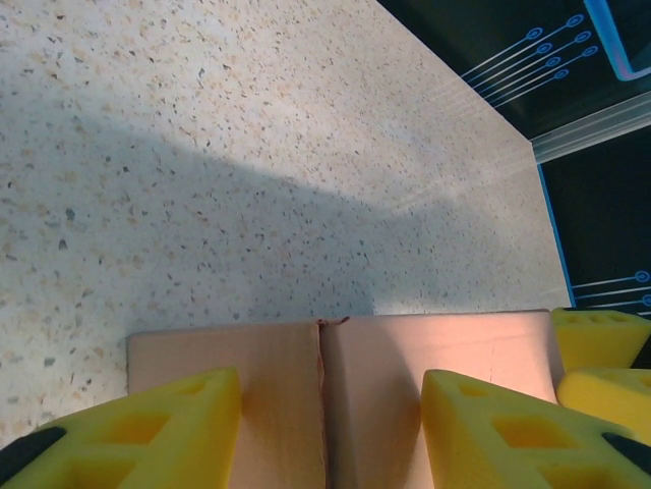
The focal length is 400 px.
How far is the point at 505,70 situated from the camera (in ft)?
1.74

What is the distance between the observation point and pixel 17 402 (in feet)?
0.40

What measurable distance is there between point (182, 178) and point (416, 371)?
0.14 metres

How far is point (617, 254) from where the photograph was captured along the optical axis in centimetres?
62.8

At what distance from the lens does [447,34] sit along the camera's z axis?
46.3 cm

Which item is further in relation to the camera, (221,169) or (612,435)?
(221,169)

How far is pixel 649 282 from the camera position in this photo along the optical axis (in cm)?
59.4

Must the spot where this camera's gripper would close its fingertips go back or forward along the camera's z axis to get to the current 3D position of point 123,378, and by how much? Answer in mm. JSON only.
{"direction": "forward", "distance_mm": 51}

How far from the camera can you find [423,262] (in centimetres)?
31.9

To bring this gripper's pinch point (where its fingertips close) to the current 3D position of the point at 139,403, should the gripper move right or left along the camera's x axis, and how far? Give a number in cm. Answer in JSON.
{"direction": "left", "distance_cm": 3.5}

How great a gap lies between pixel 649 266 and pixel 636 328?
1.740 feet

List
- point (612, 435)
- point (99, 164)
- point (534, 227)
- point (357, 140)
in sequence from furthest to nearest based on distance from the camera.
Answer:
point (534, 227) → point (357, 140) → point (99, 164) → point (612, 435)

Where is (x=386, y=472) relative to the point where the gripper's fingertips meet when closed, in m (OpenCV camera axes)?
(0.011, 0.013, -0.012)

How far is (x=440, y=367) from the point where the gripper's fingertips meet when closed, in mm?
31

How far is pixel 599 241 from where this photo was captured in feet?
2.13

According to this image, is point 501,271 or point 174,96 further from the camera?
point 501,271

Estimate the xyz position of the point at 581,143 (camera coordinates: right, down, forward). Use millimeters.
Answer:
(436, -171, 668)

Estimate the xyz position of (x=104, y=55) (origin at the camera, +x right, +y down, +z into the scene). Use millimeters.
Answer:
(-96, -81, 170)

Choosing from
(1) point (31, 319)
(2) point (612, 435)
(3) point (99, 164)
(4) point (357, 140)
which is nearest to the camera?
(2) point (612, 435)

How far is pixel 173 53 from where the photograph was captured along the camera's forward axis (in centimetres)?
19.6

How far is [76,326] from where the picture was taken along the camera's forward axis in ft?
0.45

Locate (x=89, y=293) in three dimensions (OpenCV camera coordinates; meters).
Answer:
(-0.086, 0.018, 0.143)

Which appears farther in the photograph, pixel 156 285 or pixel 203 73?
pixel 203 73

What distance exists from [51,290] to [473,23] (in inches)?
19.36

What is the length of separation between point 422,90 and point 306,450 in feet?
1.30

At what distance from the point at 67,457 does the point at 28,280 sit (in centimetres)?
9.8

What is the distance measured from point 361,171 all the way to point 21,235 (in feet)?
0.68
